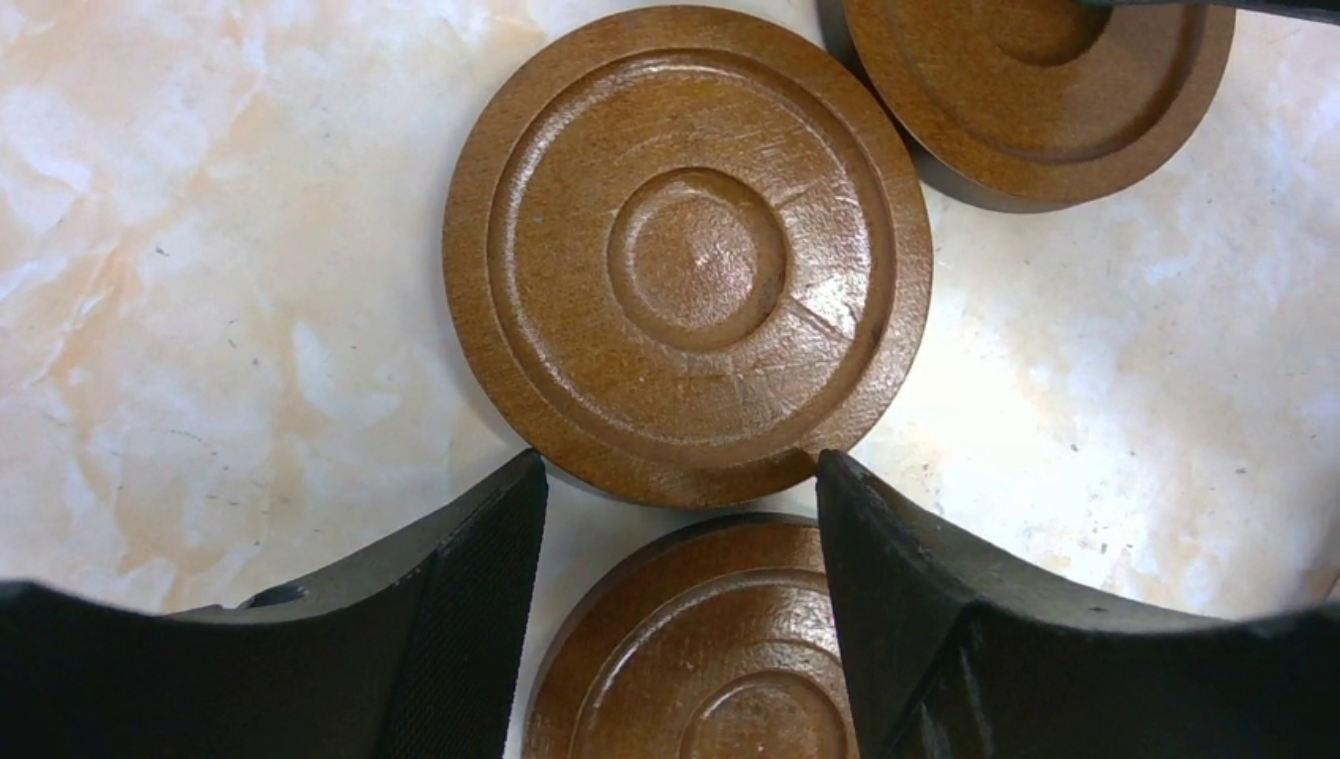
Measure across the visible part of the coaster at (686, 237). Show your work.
True span ~ 10.8 cm
Edge pixels: (455, 325), (918, 186)
Span in the image = sqrt((918 - 455)**2 + (325 - 186)**2) = 483 px
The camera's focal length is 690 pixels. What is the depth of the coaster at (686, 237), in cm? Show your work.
Depth = focal length * true span / span in the image = 690 * 10.8 / 483 = 15.4 cm
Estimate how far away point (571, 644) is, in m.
0.147
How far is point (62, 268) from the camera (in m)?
0.136
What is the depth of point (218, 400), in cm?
14.2
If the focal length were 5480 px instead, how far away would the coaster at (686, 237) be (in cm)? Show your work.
Depth = focal length * true span / span in the image = 5480 * 10.8 / 483 = 122.5 cm
